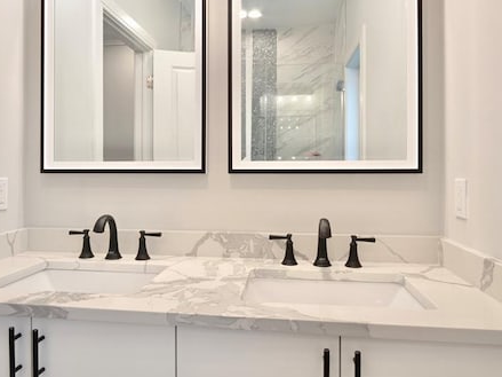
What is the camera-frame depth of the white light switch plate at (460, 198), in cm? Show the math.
Opposite edges: (461, 177), (460, 219)
Physical size parallel to the image plane ≈ 12.3 cm
Size in pixels = sqrt((461 - 460)^2 + (219 - 177)^2) = 42 px
Focal length ≈ 400 px
Distance from the camera = focal length * physical size / size in pixels = 400 * 12.3 / 42 = 117.1 cm
